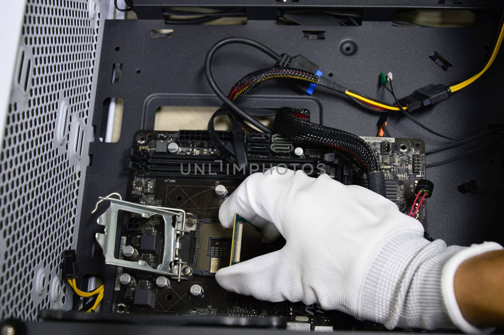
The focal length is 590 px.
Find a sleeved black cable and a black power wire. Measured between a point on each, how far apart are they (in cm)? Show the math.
Sleeved black cable: at (335, 143), depth ≈ 42.6 cm
Black power wire: at (216, 88), depth ≈ 44.3 cm
Gap across the image ≈ 9.6 cm
Depth gap = 44.3 − 42.6 = 1.7 cm
Straight-line distance = √(gap across the image² + depth gap²) = √(9.6² + 1.7²) = 9.7 cm
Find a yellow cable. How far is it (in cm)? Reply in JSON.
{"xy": [372, 102], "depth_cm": 45.6}
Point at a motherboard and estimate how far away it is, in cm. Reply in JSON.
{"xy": [203, 233], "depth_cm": 43.7}
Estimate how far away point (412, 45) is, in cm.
47.6
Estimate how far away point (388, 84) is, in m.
0.470
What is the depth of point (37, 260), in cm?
38.6
